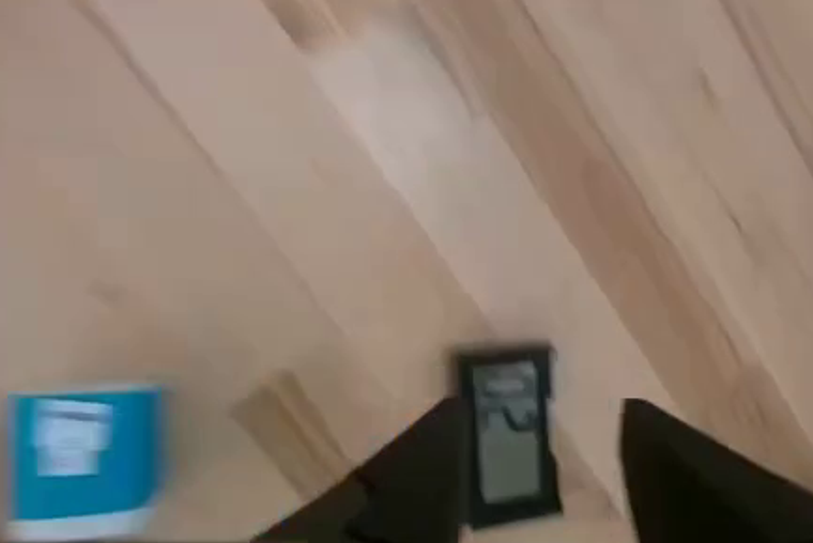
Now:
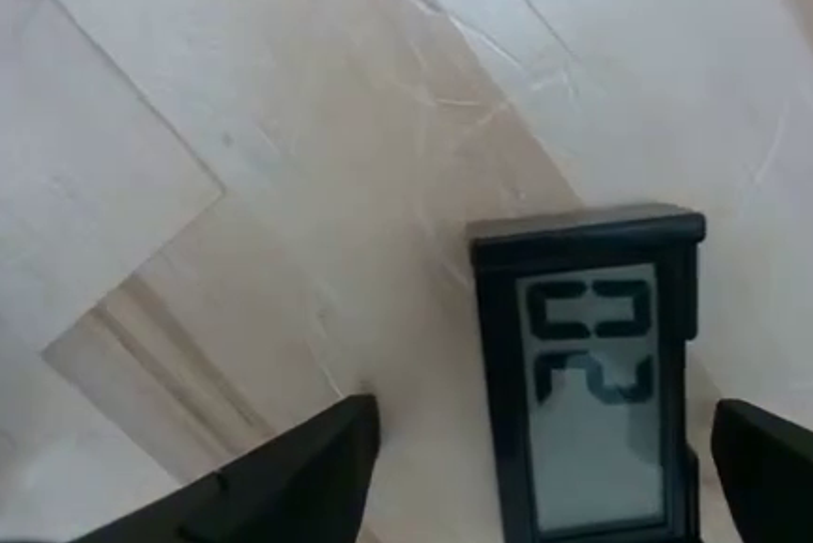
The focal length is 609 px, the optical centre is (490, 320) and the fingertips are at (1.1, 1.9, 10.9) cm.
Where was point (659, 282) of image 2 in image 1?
[536, 372]
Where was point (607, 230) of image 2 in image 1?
[510, 348]
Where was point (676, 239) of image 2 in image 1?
[538, 351]
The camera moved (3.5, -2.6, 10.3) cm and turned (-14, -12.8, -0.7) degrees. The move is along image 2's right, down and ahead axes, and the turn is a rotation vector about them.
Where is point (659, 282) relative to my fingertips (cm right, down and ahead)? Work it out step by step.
Match in image 1: (536, 372)
Lens distortion: small
With the camera's turn undone = (536, 372) rotated by (14, 12.8, 0.7) degrees = (680, 222)
Parallax in y = 222 - 282 = -60 px
Pixels from centre = 222 - 320 = -98 px
Depth = (focal length * move down - pixels from centre * move ahead) / parallax = (609 * (-2.6) - (-98) * 10.3) / (-60) = (-1583.4 - (-1009.4)) / (-60) = -574 / (-60) = 9.6 cm
Right of the camera = (x - centre x) * depth / focal length = (659 - 490) * 9.6 / 609 = 2.7 cm
Down from the camera = (y - centre y) * depth / focal length = (282 - 320) * 9.6 / 609 = -0.6 cm
From the fingertips = (right, down, depth) - fingertips = (2.7, -0.6, 9.6) - (1.1, 1.9, 10.9) = (1.6, -2.5, -1.3) cm
Is that point where the fingertips would close? no
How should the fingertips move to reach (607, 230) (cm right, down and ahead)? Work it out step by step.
Match in image 1: (510, 348)
Lens distortion: small
With the camera's turn undone = (510, 348) rotated by (14, 12.8, 0.7) degrees = (653, 196)
Parallax in x = 653 - 607 = 46 px
Pixels from centre = 653 - 490 = 163 px
Depth = (focal length * move right - pixels from centre * move ahead) / parallax = (609 * 3.5 - 163 * 10.3) / 46 = (2131.5 - 1678.9) / 46 = 452.6 / 46 = 9.8 cm
Right of the camera = (x - centre x) * depth / focal length = (607 - 490) * 9.8 / 609 = 1.9 cm
Down from the camera = (y - centre y) * depth / focal length = (230 - 320) * 9.8 / 609 = -1.4 cm
From the fingertips = (right, down, depth) - fingertips = (1.9, -1.4, 9.8) - (1.1, 1.9, 10.9) = (0.8, -3.3, -1.1) cm
Is that point where the fingertips would close? no
